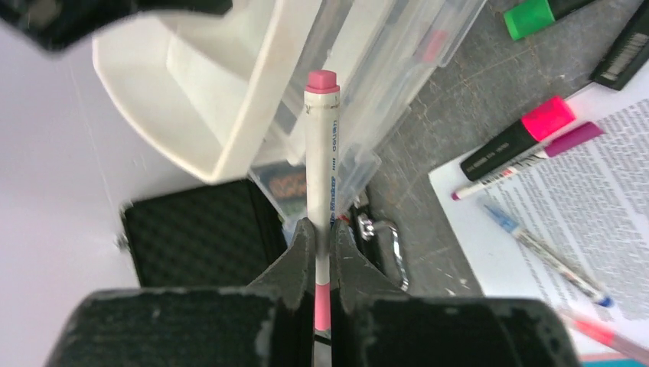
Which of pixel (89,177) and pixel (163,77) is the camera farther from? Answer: Pixel (89,177), it's more distant.
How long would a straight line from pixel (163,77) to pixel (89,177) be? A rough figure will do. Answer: Just about 0.27 metres.
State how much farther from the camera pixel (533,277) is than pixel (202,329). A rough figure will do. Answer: Pixel (533,277) is farther by 0.29 metres.
